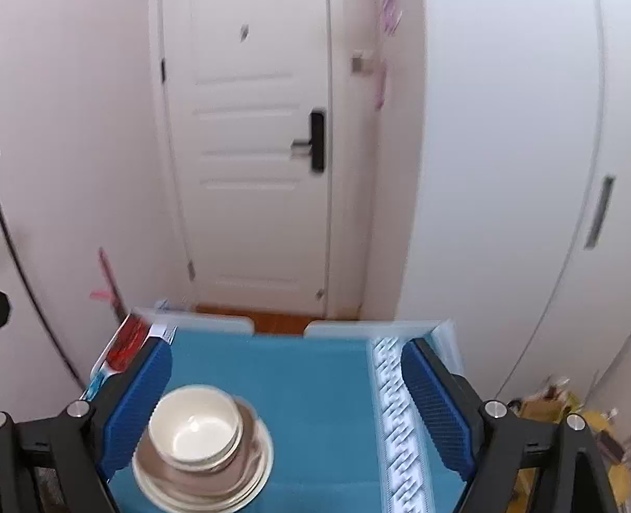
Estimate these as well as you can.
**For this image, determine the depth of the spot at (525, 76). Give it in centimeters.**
46.2 cm.

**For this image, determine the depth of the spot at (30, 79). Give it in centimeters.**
50.9 cm.

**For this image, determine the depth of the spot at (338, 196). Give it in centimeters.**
143.2 cm.

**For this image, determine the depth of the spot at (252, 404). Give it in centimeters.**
49.2 cm.

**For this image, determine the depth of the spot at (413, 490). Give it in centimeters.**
36.4 cm.

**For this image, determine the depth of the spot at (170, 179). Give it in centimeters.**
141.3 cm.

